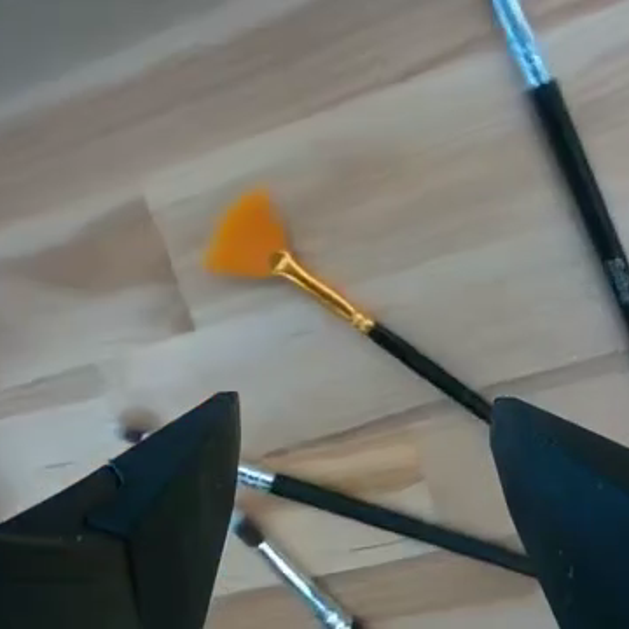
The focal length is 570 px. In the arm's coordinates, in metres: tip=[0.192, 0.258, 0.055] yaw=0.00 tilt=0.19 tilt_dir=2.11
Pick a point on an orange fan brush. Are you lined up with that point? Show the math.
Orange fan brush: at (362, 322)
Spot straight below the gripper: (369, 361)
Offset right in the picture ~ -0.002 m
Offset up in the picture ~ 0.011 m
Picture right, in the arm's axes = (cos(yaw), sin(yaw)) = (cos(0.00), sin(0.00)) = (1.000, 0.000)
Picture up, in the arm's axes = (-sin(yaw), cos(yaw)) = (0.000, 1.000)
Move = offset right * picture right + offset up * picture up = -0.002 * (1.000, 0.000) + 0.011 * (0.000, 1.000) = (-0.002, 0.011) m
Target = tip + move = (0.192, 0.258) + (-0.002, 0.011) = (0.190, 0.269) m
Length of the move = sqrt((-0.002)**2 + 0.011**2) = 0.011 m
Lined up (within 0.02 m)? 0.011 < 0.02, so yes
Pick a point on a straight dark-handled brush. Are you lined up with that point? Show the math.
Straight dark-handled brush: at (598, 228)
Spot straight below the gripper: (369, 361)
Offset right in the picture ~ 0.054 m
Offset up in the picture ~ 0.035 m
Picture right, in the arm's axes = (cos(yaw), sin(yaw)) = (cos(0.00), sin(0.00)) = (1.000, 0.000)
Picture up, in the arm's axes = (-sin(yaw), cos(yaw)) = (0.000, 1.000)
Move = offset right * picture right + offset up * picture up = 0.054 * (1.000, 0.000) + 0.035 * (0.000, 1.000) = (0.054, 0.035) m
Target = tip + move = (0.192, 0.258) + (0.054, 0.035) = (0.246, 0.293) m
Length of the move = sqrt(0.054**2 + 0.035**2) = 0.064 m
Lined up (within 0.02 m)? 0.064 >= 0.02, so no
